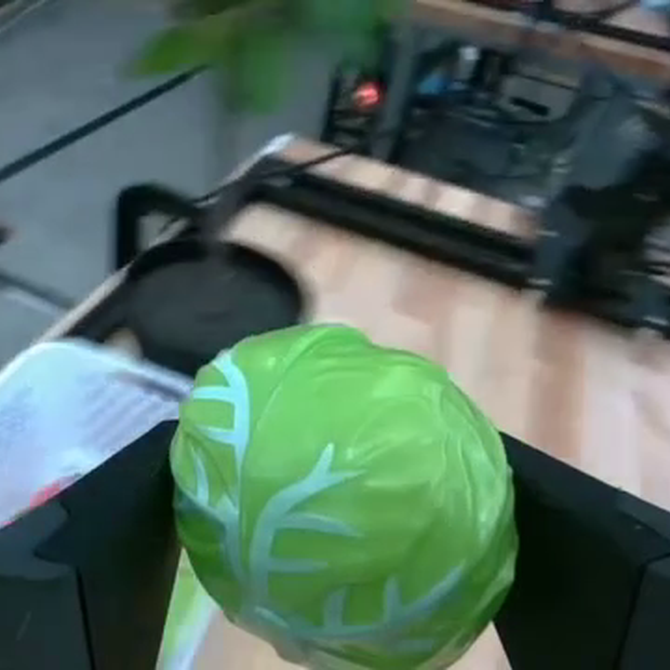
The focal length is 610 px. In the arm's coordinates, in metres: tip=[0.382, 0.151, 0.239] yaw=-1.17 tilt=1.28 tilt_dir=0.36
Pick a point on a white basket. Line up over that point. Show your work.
White basket: at (73, 401)
Spot straight below the gripper: (315, 445)
Gap right in the picture ≈ -0.098 m
Gap up in the picture ≈ 0.189 m
Picture right, in the arm's axes = (cos(yaw), sin(yaw)) = (cos(-1.17), sin(-1.17)) = (0.390, -0.921)
Picture up, in the arm's axes = (-sin(yaw), cos(yaw)) = (0.921, 0.390)
Move = gap right × picture right + gap up × picture up = -0.098 × (0.390, -0.921) + 0.189 × (0.921, 0.390) = (0.136, 0.164) m
Goal = tip + move = (0.382, 0.151) + (0.136, 0.164) = (0.518, 0.315) m
Length of the move = √(0.136² + 0.164²) = 0.213 m
Lined up before moving (within 0.02 m)? 0.213 ≥ 0.02, so no
